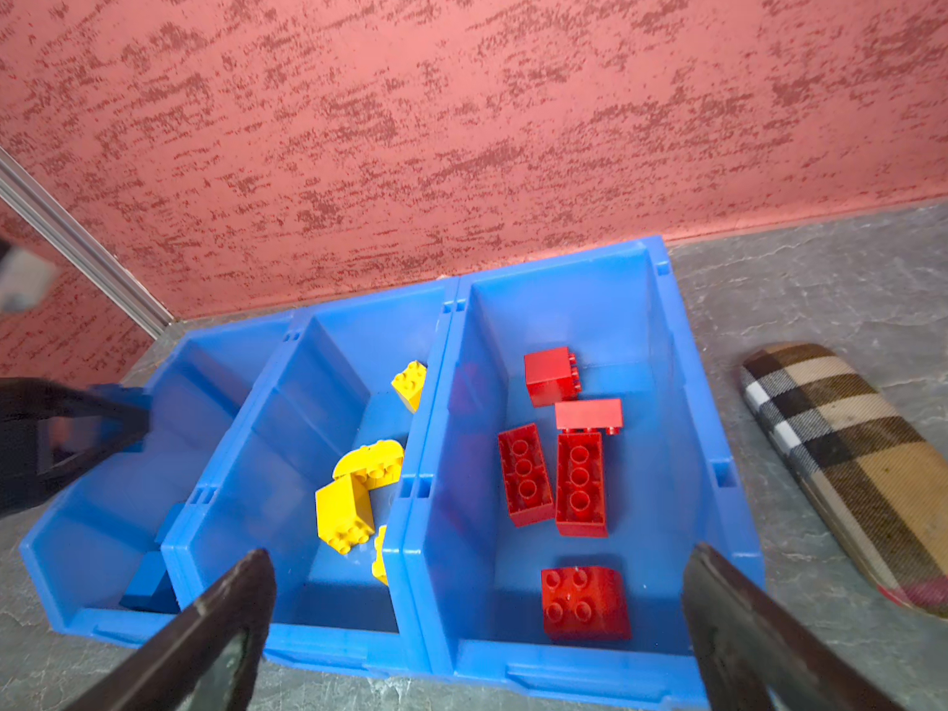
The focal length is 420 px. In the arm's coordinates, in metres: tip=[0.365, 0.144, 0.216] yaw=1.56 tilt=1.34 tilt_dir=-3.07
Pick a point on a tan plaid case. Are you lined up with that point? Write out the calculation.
Tan plaid case: pixel (923, 536)
Going straight down, the gripper lands: below the picture
Error right in the picture: about 0.176 m
Error up in the picture: about 0.053 m
Picture right, in the arm's axes = (cos(yaw), sin(yaw)) = (cos(1.56), sin(1.56)) = (0.011, 1.000)
Picture up, in the arm's axes = (-sin(yaw), cos(yaw)) = (-1.000, 0.011)
Move = error right * picture right + error up * picture up = 0.176 * (0.011, 1.000) + 0.053 * (-1.000, 0.011) = (-0.051, 0.177) m
New position = tip + move = (0.365, 0.144) + (-0.051, 0.177) = (0.314, 0.321) m
Length of the move = sqrt((-0.051)^2 + 0.177^2) = 0.184 m
Lined up (within 0.02 m)? 0.184 >= 0.02, so no
